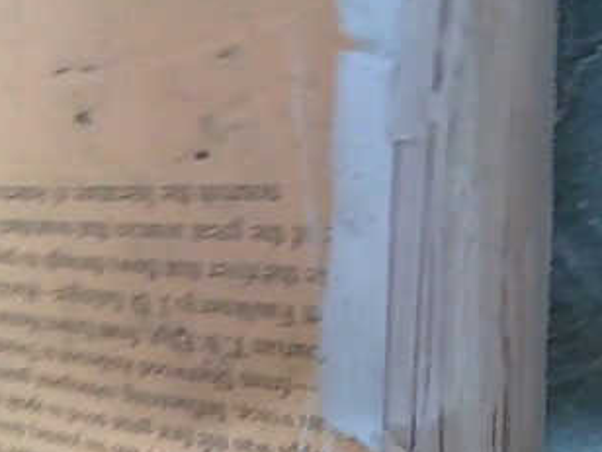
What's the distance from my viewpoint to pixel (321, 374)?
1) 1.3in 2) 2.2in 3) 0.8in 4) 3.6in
4) 3.6in
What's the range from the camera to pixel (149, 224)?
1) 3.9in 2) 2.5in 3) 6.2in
1) 3.9in
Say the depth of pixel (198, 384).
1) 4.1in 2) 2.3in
1) 4.1in
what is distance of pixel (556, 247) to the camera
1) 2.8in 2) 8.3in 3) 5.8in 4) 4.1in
4) 4.1in
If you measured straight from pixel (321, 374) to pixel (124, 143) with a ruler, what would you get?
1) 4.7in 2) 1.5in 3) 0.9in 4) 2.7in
2) 1.5in
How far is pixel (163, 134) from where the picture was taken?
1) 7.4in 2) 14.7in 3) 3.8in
3) 3.8in
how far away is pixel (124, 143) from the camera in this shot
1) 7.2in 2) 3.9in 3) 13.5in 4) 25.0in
2) 3.9in
